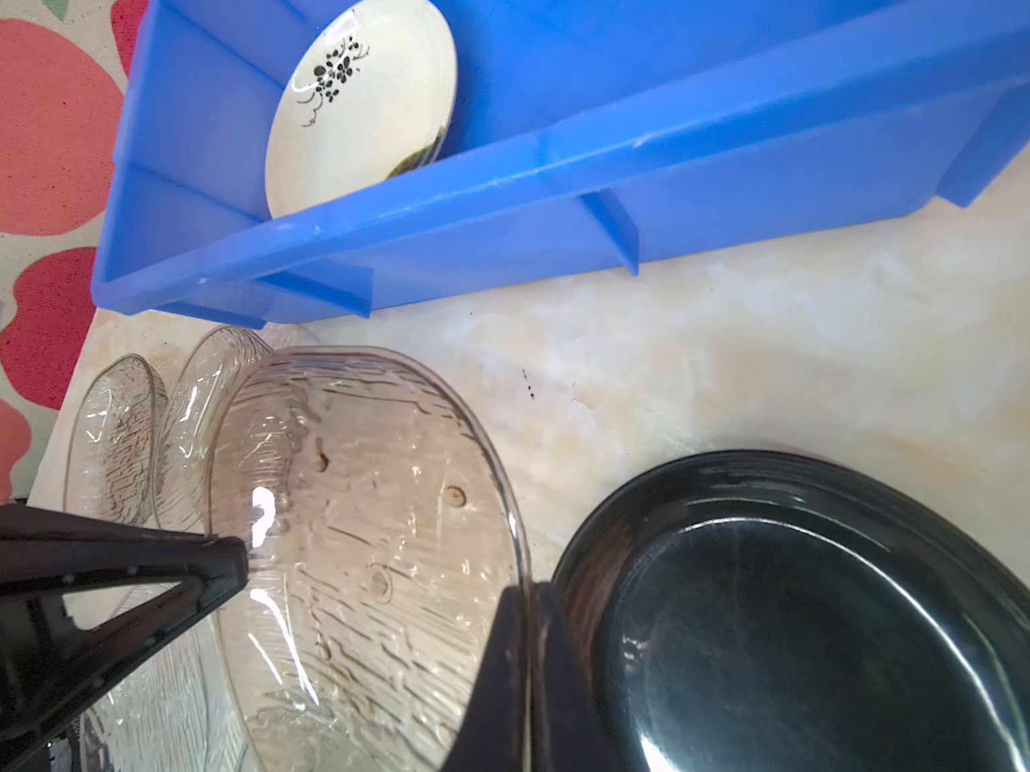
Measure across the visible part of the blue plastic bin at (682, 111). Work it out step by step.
Physical size ≈ 36.2 cm
Edge pixels: (116, 148), (1020, 148)
Size in the image = 1020 - 116 = 904 px
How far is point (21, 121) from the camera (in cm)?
43.5
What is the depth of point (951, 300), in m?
0.141
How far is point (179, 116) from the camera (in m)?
0.257
